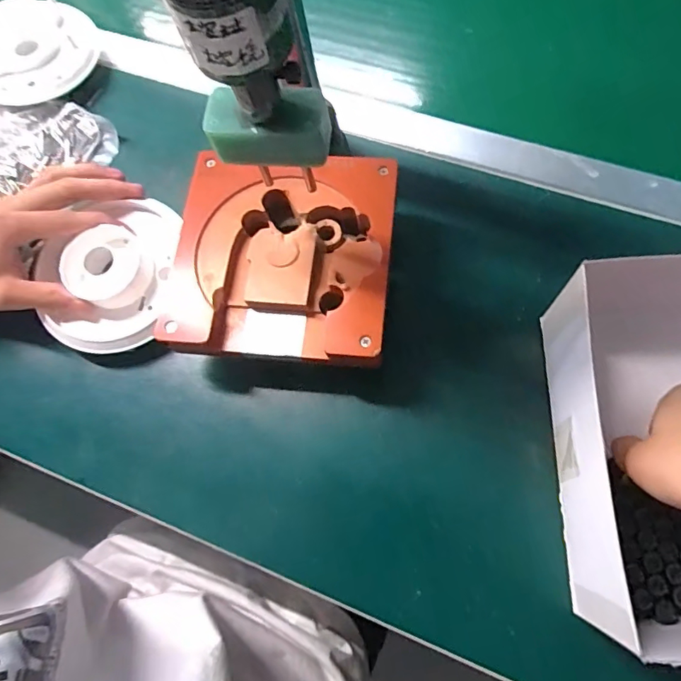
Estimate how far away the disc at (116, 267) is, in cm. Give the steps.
Endpoints: (107, 205), (107, 355)
Real size: about 11.5 cm
Size in the image = 355 - 205 = 150 px
Focal length: about 500 px
Distance = focal length * real size / size in the image = 500 * 11.5 / 150 = 38.3 cm
